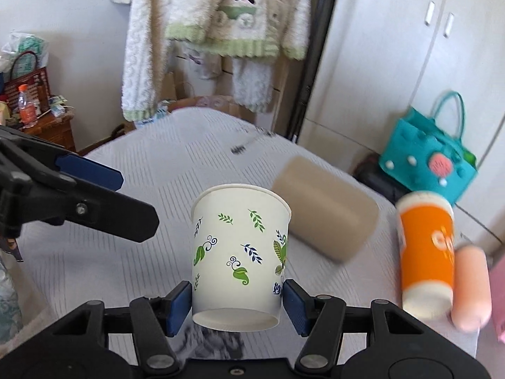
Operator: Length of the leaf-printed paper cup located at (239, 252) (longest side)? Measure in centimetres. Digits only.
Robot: 8.3
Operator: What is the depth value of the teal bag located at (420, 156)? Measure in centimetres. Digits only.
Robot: 59.5
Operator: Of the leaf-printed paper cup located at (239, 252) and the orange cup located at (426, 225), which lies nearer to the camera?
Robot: leaf-printed paper cup
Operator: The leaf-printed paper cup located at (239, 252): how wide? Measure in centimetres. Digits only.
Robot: 5.2
